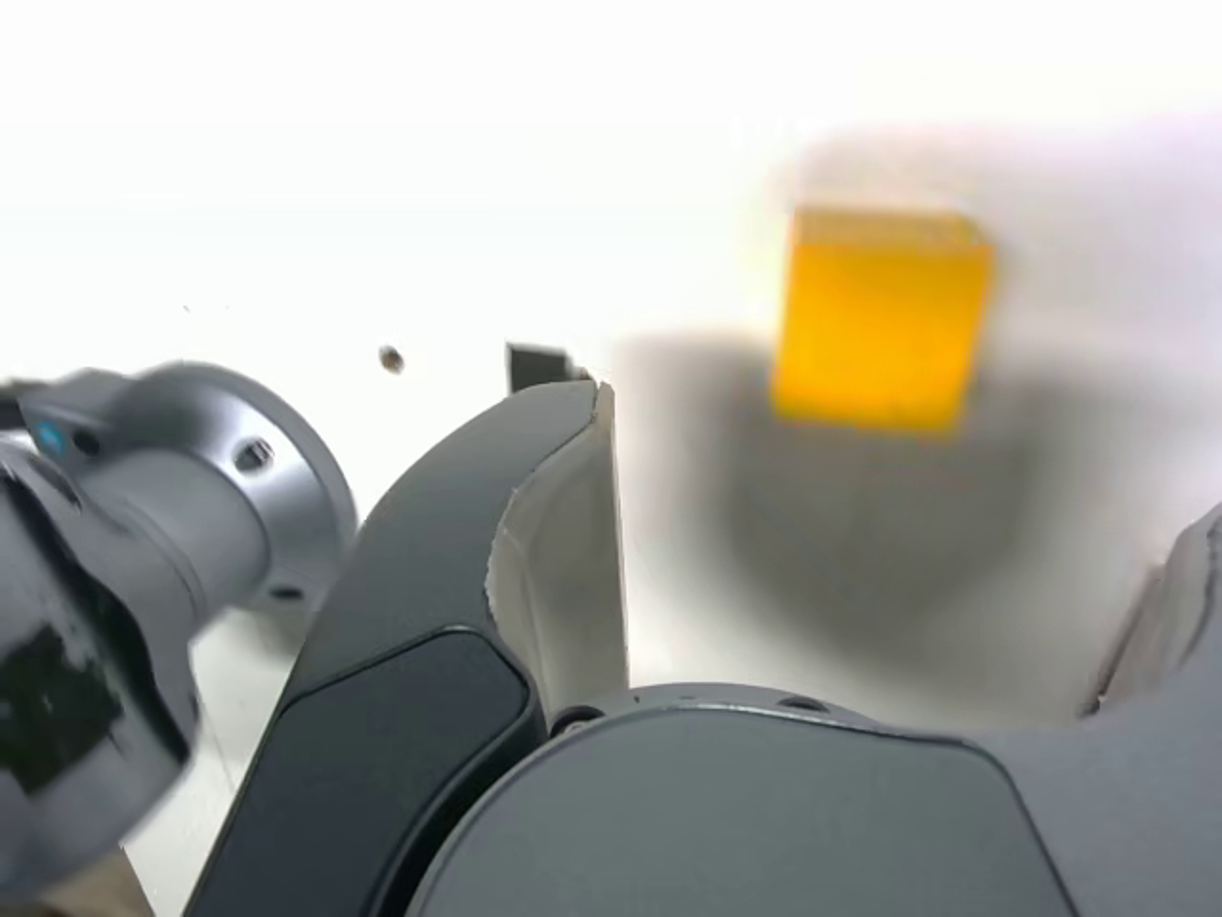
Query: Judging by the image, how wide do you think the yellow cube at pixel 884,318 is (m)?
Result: Roughly 0.041 metres
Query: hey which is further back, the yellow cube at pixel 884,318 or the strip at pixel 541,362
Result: The strip
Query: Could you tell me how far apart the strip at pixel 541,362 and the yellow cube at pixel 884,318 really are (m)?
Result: Roughly 0.105 metres
